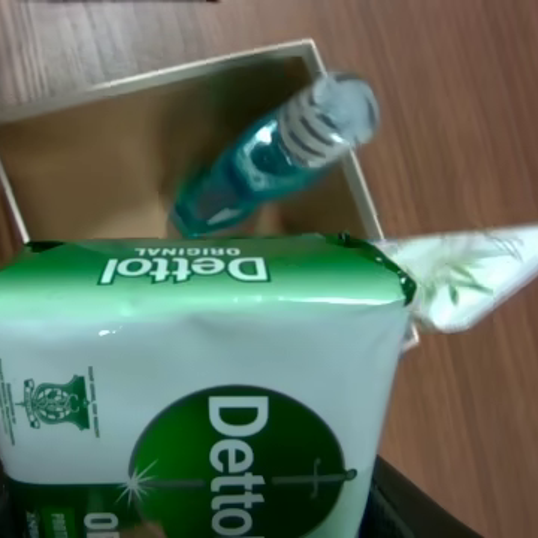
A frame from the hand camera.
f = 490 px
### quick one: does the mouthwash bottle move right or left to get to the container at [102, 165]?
left

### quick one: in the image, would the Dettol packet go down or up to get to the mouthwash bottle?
up

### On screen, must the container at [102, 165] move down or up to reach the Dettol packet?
down

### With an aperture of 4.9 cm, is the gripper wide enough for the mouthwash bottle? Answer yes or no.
yes

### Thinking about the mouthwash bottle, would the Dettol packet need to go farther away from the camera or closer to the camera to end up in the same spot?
farther

